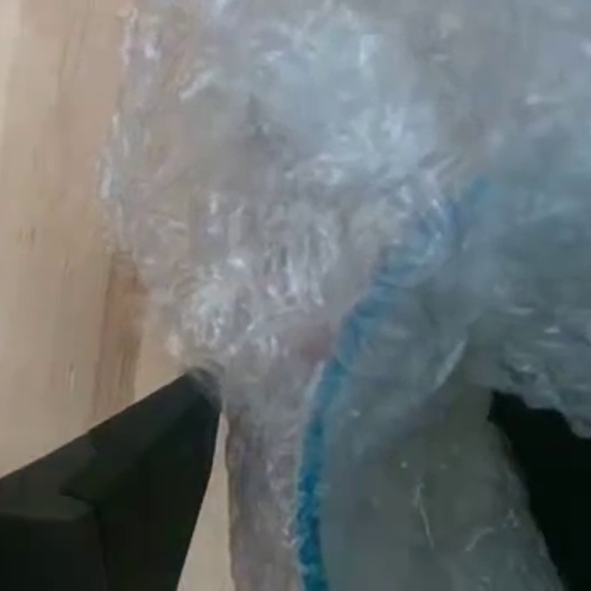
What is the two-direction offset between the gripper axis and the bubble wrap seen at [502, 220]?
2.7 centimetres right; 3.2 centimetres up

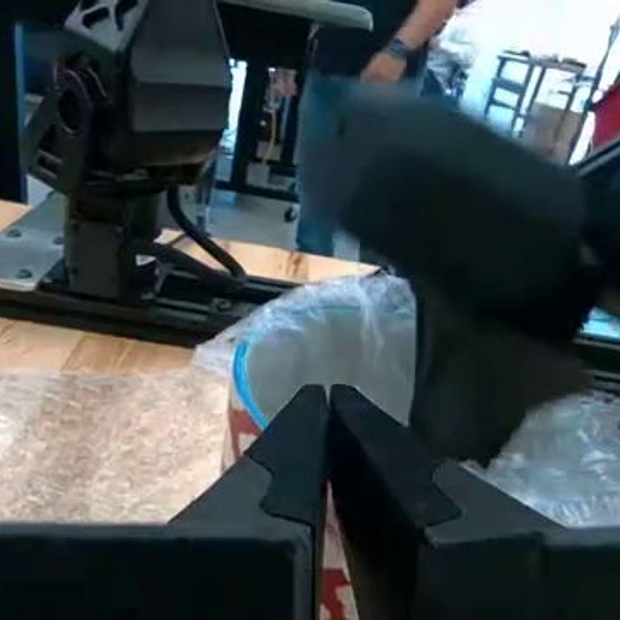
What is the two-direction offset between the gripper axis and the bunched wrap seen at [365, 297]?
1.4 centimetres right; 0.6 centimetres up

